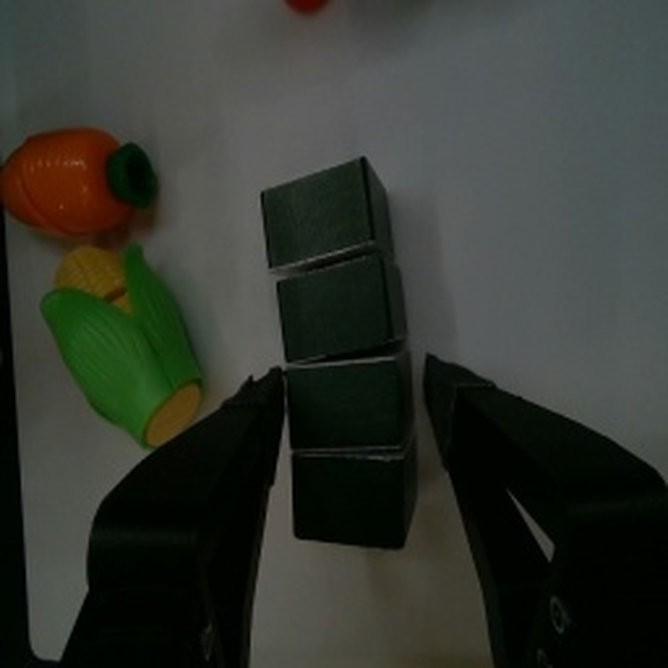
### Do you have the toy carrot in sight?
Yes.

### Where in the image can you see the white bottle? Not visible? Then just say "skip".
skip

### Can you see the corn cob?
Yes.

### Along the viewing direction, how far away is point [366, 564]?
It's about 5.9 in away.

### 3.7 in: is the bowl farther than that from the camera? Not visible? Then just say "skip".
skip

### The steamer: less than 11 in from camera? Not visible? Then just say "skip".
skip

